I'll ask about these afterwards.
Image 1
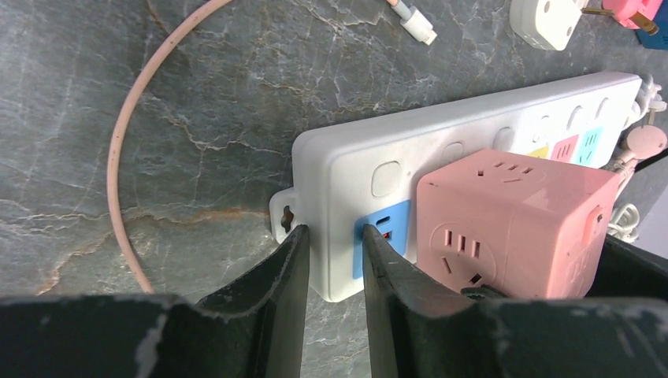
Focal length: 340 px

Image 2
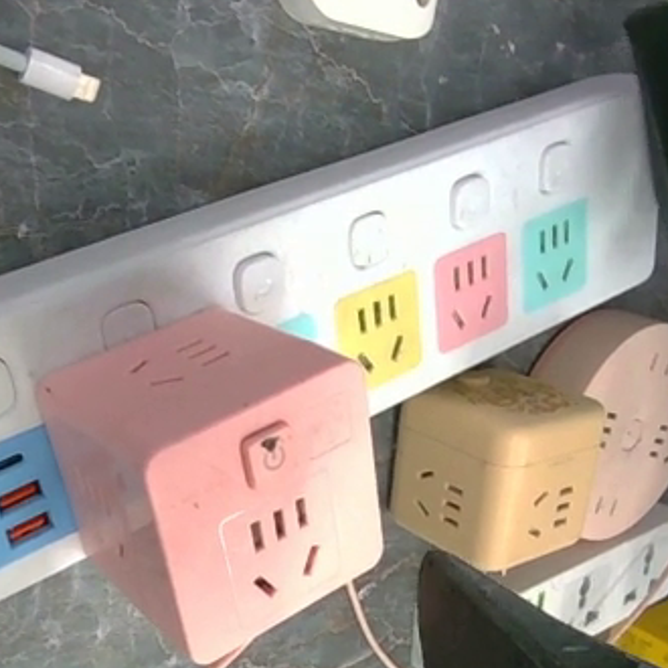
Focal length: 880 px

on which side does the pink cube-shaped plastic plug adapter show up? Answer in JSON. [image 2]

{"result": "left"}

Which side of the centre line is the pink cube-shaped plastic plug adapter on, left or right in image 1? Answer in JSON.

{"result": "right"}

